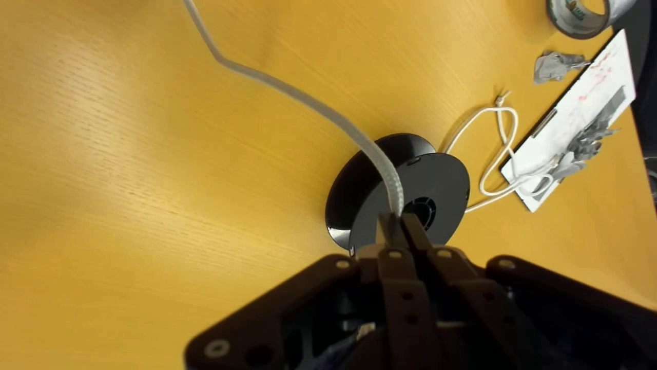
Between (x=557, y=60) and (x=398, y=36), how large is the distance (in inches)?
11.74

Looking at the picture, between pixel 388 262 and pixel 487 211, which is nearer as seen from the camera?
pixel 388 262

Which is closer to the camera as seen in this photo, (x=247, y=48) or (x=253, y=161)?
(x=247, y=48)

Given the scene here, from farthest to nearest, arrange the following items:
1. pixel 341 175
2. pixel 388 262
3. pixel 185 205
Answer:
pixel 341 175
pixel 185 205
pixel 388 262

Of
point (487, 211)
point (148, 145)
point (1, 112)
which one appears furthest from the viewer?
point (487, 211)

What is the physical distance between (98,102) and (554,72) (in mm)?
611

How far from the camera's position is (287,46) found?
383 mm

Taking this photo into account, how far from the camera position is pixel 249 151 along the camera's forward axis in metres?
0.419

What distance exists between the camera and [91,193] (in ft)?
1.190

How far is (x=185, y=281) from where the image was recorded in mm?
462

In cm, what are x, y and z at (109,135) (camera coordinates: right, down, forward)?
(-20.3, -4.7, 34.6)

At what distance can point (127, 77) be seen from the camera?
1.087ft

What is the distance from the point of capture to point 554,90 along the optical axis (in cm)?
61.6

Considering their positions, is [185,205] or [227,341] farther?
[185,205]

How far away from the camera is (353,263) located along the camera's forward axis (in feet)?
0.399

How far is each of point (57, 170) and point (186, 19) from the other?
17.9 centimetres

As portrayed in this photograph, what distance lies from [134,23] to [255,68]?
111mm

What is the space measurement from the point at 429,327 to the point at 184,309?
18.27 inches

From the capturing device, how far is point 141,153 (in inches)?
14.46

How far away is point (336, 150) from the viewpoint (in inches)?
18.67

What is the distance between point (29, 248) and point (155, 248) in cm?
11.1

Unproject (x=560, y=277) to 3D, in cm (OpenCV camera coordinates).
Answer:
(7.0, 2.8, 11.5)

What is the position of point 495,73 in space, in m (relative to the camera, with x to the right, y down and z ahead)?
(0.236, -0.161, 0.537)
